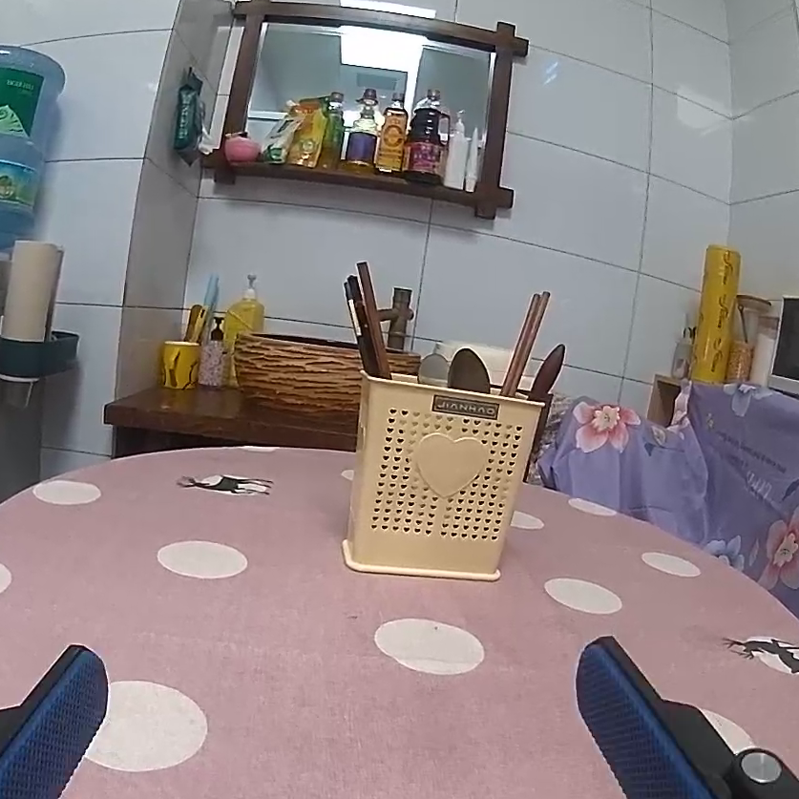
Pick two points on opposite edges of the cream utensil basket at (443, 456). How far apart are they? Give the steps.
Actual size ≈ 13.4 cm
Edges: (355, 471), (517, 490)
Size in pixels = √((517 − 355)² + (490 − 471)²) = 163 px
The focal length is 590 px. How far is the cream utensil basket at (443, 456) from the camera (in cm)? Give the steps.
Distance from the camera = focal length × actual size ÷ size in pixels = 590 × 13.4 ÷ 163 = 48.5 cm
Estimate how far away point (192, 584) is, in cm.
40.6
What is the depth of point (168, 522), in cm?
50.9
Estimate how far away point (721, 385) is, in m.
1.129
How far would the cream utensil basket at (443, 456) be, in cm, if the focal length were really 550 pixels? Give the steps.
Distance from the camera = focal length × actual size ÷ size in pixels = 550 × 13.4 ÷ 163 = 45.2 cm
